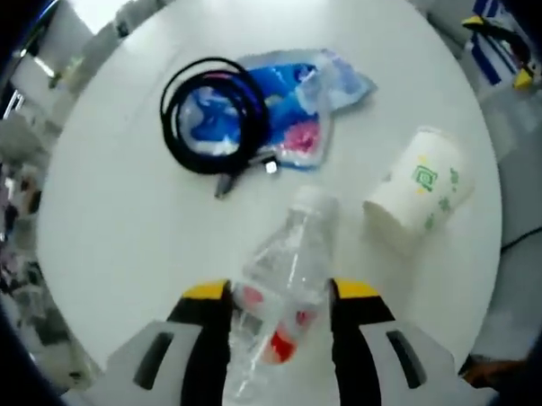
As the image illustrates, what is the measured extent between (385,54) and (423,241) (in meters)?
0.272

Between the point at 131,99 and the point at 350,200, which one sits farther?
the point at 131,99

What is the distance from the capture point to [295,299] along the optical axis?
0.298ft

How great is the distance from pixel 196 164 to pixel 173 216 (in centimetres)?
5.7

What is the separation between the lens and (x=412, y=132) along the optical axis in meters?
0.156

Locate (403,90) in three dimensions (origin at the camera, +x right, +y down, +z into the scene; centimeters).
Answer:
(16.8, -14.5, 16.8)

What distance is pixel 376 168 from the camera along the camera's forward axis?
0.155 metres

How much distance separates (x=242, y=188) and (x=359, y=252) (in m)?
0.116

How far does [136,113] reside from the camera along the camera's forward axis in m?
0.222

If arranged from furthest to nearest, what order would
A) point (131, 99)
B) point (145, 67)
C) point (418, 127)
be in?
point (145, 67)
point (131, 99)
point (418, 127)

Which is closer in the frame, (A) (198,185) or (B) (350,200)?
(B) (350,200)

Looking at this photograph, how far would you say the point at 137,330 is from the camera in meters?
0.152

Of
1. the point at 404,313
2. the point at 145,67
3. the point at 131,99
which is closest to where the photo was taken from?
the point at 404,313

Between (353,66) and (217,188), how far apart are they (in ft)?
0.748

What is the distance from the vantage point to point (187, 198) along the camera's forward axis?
0.175 m

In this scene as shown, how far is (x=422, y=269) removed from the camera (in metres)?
0.129

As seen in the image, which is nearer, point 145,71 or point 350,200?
point 350,200

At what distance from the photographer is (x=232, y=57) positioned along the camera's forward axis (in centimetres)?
21.5

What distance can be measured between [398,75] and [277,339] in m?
0.316

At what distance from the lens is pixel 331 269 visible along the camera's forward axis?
0.144 metres

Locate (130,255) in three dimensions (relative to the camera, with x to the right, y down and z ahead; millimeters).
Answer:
(-164, 61, 172)

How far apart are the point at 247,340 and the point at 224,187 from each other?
12.4 centimetres

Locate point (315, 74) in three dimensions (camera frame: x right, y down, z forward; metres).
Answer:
(0.036, -0.109, 0.132)
